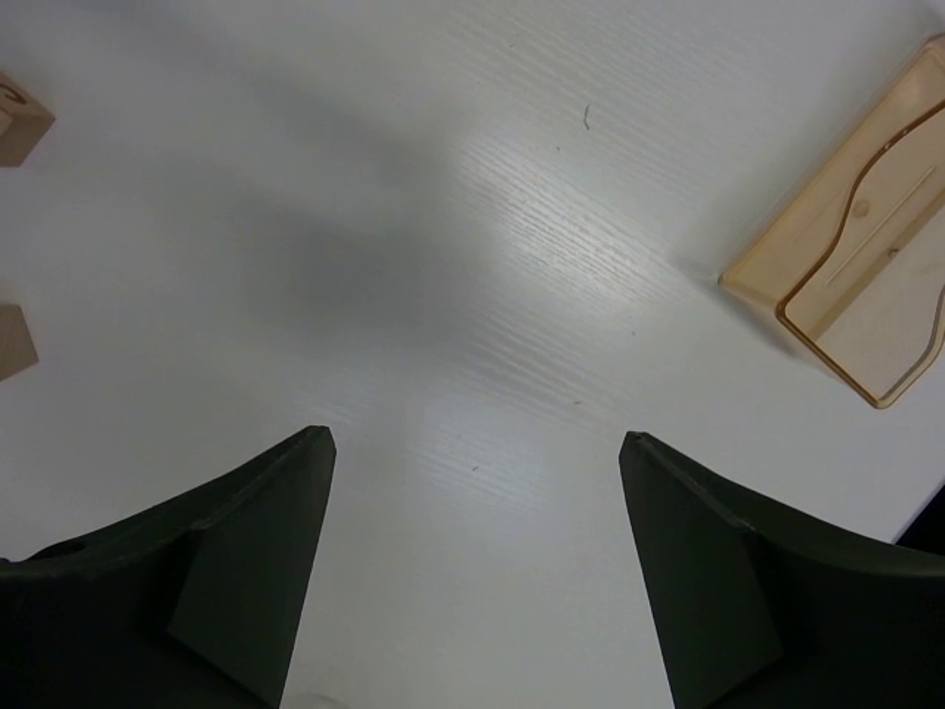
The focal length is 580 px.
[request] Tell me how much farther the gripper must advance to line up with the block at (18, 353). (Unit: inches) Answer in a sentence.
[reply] Moving straight along its axis, the tool tip reaches the level of the block at (18, 353) after 4.0 in.
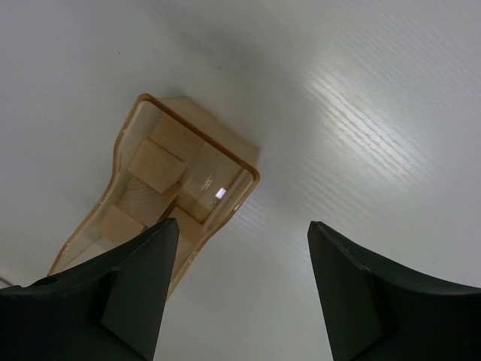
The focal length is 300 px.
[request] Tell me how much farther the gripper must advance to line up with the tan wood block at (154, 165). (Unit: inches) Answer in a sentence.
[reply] Moving straight along its axis, the tool tip reaches the level of the tan wood block at (154, 165) after 2.5 in.
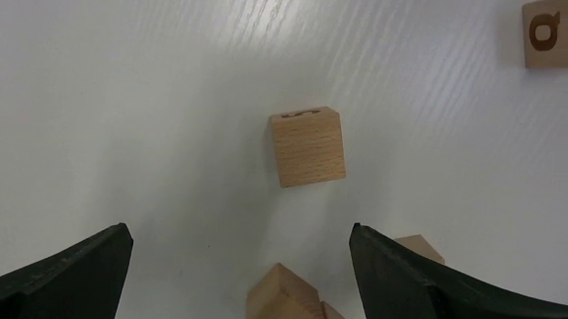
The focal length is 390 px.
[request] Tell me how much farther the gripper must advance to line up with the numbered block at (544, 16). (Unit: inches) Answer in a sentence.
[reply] Moving straight along its axis, the tool tip reaches the level of the numbered block at (544, 16) after 3.2 in.
